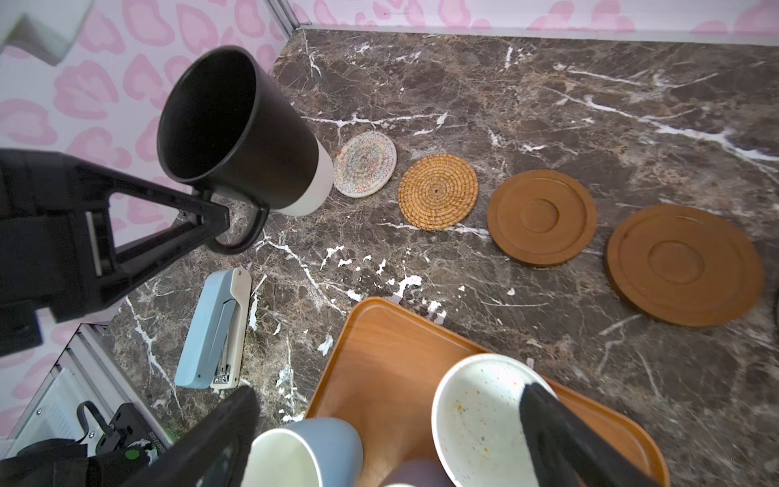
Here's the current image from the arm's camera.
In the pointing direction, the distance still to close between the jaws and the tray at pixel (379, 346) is 18 centimeters.
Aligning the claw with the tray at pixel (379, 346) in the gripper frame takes 1 centimeter to the left and 16 centimeters down.
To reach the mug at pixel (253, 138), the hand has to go left.
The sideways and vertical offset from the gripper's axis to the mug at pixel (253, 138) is 8 centimeters left and 7 centimeters up.
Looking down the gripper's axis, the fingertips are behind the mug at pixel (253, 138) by 11 centimeters.
